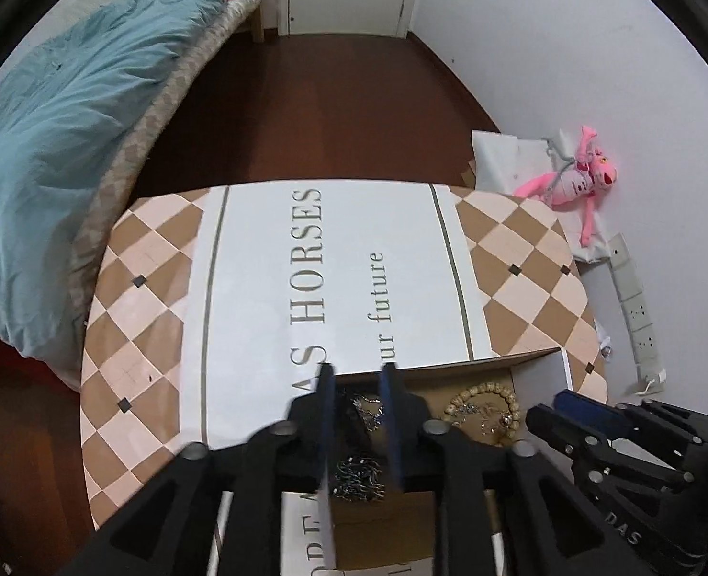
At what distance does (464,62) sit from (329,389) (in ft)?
5.48

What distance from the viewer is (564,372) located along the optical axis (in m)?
0.17

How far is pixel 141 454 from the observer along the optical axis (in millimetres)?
171

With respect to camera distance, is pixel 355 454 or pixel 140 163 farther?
pixel 140 163

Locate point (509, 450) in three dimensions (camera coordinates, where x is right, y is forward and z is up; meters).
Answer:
(0.045, 0.066, -0.046)

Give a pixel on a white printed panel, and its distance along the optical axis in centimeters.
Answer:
(333, 266), 26.0 centimeters

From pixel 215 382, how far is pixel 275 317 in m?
0.07

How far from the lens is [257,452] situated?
0.07 m

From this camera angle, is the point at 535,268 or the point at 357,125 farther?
the point at 357,125

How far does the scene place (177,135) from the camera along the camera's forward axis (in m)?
0.94

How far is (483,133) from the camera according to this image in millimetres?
769

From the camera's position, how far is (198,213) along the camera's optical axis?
27.0 centimetres

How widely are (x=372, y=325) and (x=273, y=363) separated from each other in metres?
0.09

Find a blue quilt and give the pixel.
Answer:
(64, 112)

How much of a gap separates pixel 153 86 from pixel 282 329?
52.2 cm

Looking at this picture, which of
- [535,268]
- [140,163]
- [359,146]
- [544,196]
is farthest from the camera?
[359,146]

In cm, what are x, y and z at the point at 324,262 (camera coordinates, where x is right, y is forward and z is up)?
(-2.6, 26.1, 2.2)

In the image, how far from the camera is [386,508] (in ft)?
0.59

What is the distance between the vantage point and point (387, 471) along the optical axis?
191 millimetres
